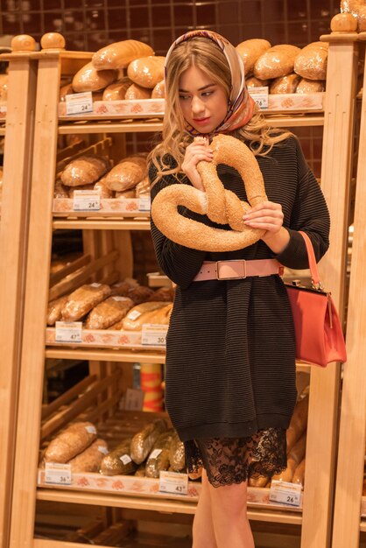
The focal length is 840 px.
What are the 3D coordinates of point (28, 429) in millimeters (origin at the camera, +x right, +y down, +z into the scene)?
(-576, 579, 3127)

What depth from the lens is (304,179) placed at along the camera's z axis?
89.8 inches

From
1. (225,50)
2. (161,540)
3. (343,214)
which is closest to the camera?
(225,50)

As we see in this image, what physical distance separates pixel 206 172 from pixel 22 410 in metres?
1.44

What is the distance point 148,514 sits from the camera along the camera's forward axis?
3.68 m

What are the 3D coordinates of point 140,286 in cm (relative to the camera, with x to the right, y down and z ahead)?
(-18, 5, 351)

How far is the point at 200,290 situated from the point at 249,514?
41.2 inches

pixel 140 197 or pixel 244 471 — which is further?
pixel 140 197

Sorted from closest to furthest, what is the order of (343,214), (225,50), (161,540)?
1. (225,50)
2. (343,214)
3. (161,540)

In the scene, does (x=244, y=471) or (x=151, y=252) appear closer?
(x=244, y=471)

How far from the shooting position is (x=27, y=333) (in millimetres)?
3119

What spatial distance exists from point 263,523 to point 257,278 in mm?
1685

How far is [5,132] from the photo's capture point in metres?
3.13

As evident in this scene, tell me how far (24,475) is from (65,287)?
2.41ft

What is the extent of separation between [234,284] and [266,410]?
346 millimetres

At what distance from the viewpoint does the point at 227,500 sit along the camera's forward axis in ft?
7.34

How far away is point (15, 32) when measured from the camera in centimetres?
423

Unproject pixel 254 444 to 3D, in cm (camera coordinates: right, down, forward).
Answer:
(19, 46, 227)

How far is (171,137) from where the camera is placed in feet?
7.52

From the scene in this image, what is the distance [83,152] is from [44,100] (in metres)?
0.42

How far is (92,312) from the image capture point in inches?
124

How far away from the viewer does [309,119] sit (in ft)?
9.27
